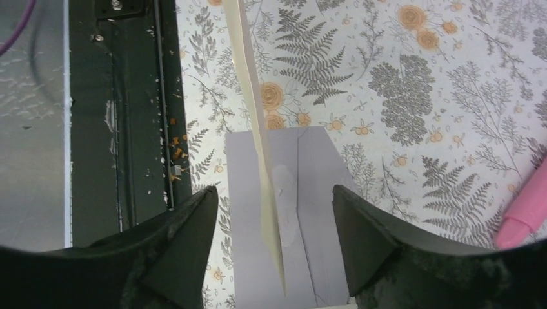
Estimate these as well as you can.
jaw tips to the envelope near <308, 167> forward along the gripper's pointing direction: 14 cm
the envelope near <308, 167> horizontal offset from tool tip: 4 cm right
